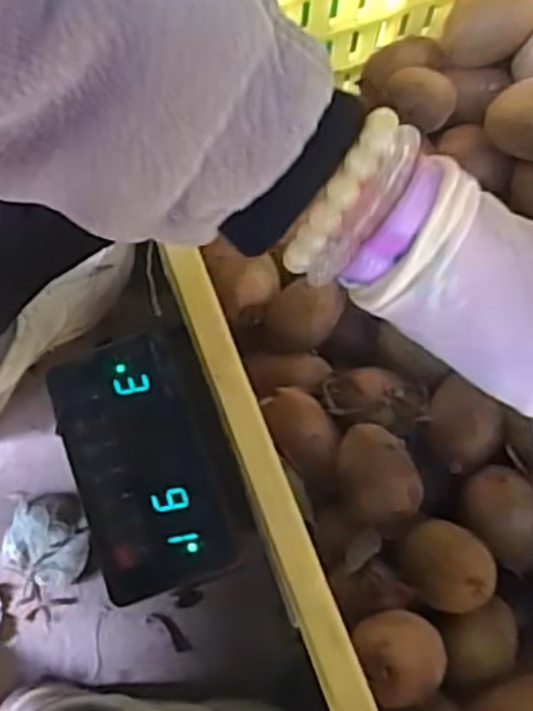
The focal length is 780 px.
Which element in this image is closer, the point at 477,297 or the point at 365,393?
the point at 477,297

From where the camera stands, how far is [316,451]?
1.610ft

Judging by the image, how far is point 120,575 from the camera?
23.66 inches

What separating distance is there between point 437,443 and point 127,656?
0.350m

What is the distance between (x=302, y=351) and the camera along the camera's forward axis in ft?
1.730

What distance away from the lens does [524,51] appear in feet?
1.750

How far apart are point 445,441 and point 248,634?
0.294m

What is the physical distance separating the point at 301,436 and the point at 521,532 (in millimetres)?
134

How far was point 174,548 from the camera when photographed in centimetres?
60.3

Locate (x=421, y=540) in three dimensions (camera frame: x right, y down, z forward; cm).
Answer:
(8.5, 10.1, 44.9)

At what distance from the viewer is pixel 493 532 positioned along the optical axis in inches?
18.11

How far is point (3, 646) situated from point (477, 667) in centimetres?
41.7

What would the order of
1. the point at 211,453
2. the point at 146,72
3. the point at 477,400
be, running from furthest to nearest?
the point at 211,453, the point at 477,400, the point at 146,72

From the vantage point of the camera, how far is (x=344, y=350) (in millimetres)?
543

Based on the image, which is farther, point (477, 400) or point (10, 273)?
point (477, 400)

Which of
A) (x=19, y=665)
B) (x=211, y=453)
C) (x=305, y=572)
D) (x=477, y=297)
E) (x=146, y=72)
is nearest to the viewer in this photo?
(x=146, y=72)

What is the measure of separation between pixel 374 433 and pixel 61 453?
0.340 metres

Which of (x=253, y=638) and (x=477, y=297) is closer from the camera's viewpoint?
(x=477, y=297)

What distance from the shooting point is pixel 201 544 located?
60.2 cm

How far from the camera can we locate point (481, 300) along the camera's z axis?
23.0cm

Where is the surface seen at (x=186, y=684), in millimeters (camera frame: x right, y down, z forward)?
(-66, 269, 669)

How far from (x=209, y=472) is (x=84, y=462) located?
9.9cm

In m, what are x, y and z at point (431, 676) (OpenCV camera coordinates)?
(0.079, 0.154, 0.400)
